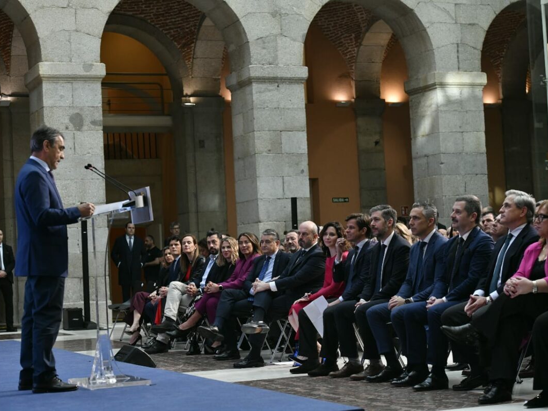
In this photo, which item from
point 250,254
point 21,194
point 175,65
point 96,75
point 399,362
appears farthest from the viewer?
point 175,65

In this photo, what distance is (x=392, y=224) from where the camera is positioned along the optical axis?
7.61 metres

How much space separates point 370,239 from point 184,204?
1113cm

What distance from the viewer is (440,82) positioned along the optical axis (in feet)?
49.3

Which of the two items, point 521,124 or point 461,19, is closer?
point 461,19

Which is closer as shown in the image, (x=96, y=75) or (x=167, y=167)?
(x=96, y=75)

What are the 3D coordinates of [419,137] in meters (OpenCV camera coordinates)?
(2.40, -1.12, 15.43)

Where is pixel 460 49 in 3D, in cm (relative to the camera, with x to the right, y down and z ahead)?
(304, -255, 1527)

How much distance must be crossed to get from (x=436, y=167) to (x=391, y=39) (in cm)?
675

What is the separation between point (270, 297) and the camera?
8.95m

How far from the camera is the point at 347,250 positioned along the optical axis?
8521 mm

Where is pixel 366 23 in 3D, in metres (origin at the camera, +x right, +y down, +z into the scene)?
(1.96, -3.84, 19.75)

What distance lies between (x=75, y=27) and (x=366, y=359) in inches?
288

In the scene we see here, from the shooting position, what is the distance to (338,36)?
20.4 m

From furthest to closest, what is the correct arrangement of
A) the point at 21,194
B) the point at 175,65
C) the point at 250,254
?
the point at 175,65, the point at 250,254, the point at 21,194

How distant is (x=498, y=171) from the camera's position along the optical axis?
21.9 m

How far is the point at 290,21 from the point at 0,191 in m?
6.97

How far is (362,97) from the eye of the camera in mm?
20546

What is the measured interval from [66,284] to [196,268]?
3402 millimetres

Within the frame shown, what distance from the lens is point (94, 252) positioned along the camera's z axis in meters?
6.16

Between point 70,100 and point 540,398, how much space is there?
29.8 ft

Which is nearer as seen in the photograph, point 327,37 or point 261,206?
point 261,206

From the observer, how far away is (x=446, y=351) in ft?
22.1
